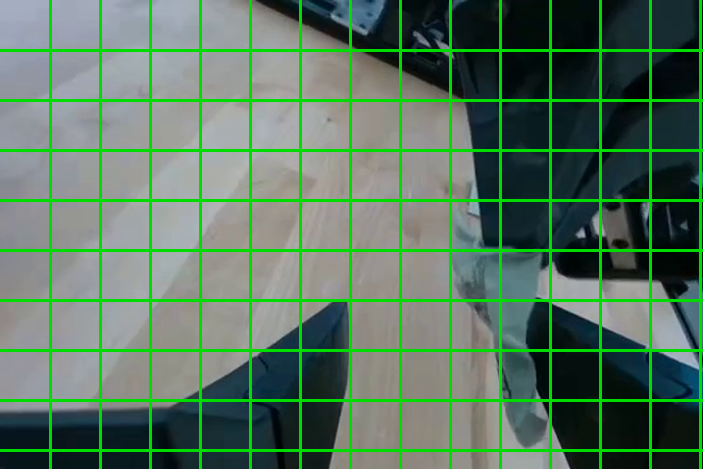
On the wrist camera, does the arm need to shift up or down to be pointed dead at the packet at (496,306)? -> Needs to go up.
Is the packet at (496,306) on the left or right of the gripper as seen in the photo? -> Right, as far as I can tell.
